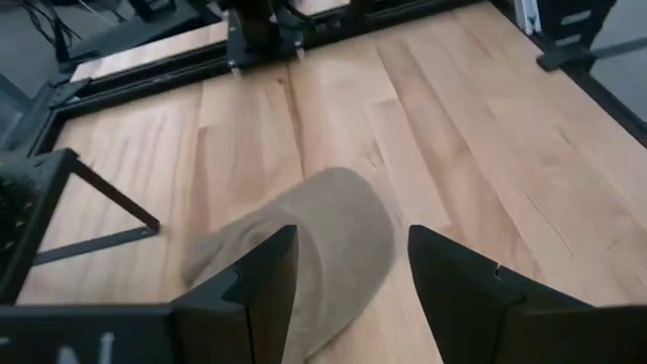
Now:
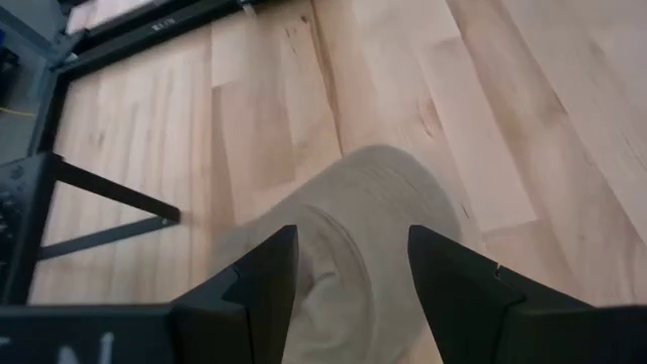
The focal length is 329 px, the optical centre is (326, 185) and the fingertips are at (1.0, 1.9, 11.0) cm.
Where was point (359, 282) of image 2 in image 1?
[312, 267]
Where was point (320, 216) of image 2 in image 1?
[292, 220]
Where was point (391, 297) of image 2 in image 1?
[339, 280]
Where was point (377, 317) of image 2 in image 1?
[325, 296]
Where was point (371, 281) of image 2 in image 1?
[322, 266]
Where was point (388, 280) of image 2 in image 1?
[337, 266]
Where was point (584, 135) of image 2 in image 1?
[483, 168]
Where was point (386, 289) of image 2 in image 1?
[334, 274]
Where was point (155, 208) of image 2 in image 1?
[144, 217]
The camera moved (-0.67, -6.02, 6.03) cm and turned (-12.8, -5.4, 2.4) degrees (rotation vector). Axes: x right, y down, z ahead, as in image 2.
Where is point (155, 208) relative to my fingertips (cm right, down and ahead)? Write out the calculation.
Same point in image 1: (144, 217)
Lens distortion: small
Corrected for the turn = (144, 217) rotated by (12.8, 5.4, -2.4) degrees = (182, 150)
Disparity in y = 150 - 208 = -58 px
Pixels from centre = 150 - 185 = -35 px
Depth = (focal length × move down - pixels from centre × move ahead) / disparity = (329 × (-6.02) - (-35) × 6.03) / (-58) = (-1980.58 - (-211.05)) / (-58) = -1769.53 / (-58) = 30.5 cm
Right of the camera ≈ -16.0 cm
Down from the camera ≈ 2.2 cm
From the fingertips = (right, down, depth) - fingertips = (-16.0, 2.2, 30.5) - (1.0, 1.9, 11.0) = (-17.0, 0.3, 19.5) cm
If I closed now, would that point be between the fingertips? no
